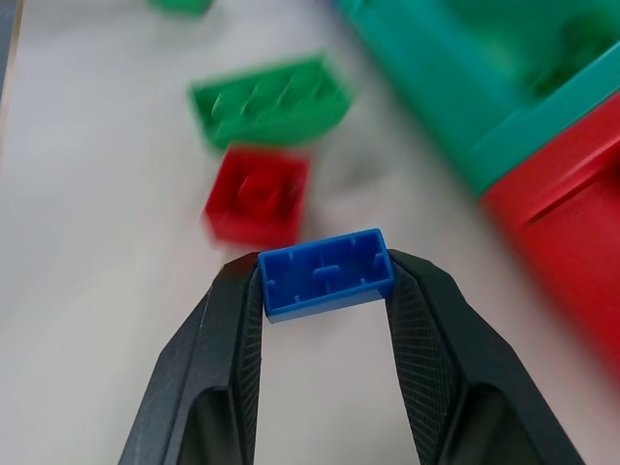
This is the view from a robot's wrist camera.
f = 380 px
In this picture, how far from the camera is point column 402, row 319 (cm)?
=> approx. 8.4 cm
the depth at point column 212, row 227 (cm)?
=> approx. 12.8 cm
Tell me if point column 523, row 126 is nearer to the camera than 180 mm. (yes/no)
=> yes
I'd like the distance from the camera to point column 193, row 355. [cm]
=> approx. 6.4 cm
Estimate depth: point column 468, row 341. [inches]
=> approx. 2.5 in
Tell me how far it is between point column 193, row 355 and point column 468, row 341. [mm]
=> approx. 46 mm
